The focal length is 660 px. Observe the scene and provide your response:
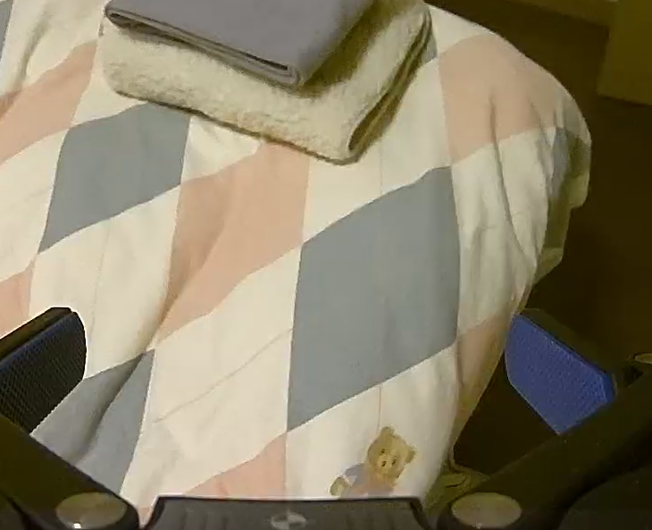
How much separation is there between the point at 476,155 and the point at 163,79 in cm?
29.0

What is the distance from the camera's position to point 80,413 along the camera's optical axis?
1.517 ft

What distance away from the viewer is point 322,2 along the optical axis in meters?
0.516

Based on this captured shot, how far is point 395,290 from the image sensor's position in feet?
1.577

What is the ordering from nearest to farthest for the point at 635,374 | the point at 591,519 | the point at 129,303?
1. the point at 591,519
2. the point at 635,374
3. the point at 129,303

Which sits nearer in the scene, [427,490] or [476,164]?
[427,490]

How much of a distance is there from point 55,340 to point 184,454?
0.344 metres

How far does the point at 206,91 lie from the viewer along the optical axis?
567 mm

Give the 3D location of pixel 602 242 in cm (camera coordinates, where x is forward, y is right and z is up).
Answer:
(117.3, 51.6, 2.9)

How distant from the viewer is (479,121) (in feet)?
1.842

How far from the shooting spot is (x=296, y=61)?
19.18 inches

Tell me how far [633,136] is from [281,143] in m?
0.980

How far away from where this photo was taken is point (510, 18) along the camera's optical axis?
147.8 cm

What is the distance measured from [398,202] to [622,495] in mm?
461

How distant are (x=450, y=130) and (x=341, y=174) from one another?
104mm

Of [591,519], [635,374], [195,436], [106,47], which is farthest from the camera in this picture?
[106,47]

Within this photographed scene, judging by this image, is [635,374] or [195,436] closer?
[635,374]

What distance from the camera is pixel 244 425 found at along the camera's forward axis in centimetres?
44.3

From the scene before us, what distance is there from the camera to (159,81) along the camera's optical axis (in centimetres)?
58.6

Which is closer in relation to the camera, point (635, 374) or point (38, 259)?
point (635, 374)

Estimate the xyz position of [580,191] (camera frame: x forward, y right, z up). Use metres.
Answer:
(0.720, 0.291, 0.077)

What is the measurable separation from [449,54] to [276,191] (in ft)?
0.716

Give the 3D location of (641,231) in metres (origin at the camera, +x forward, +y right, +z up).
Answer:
(1.171, 0.601, 0.046)
